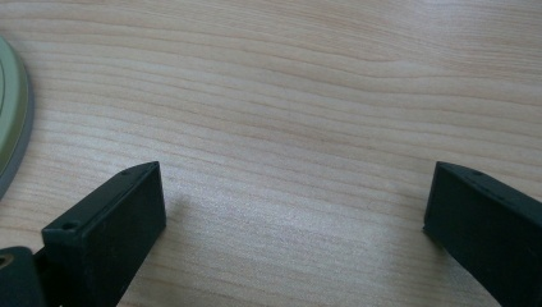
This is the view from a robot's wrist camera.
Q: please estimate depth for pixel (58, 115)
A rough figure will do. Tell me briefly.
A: Maybe 12 cm.
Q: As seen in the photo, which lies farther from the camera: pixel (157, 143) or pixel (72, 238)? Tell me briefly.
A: Pixel (157, 143), by depth.
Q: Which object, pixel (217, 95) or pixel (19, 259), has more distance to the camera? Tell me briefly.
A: I'd go with pixel (217, 95).
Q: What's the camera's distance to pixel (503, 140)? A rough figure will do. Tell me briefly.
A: 11 cm from the camera.
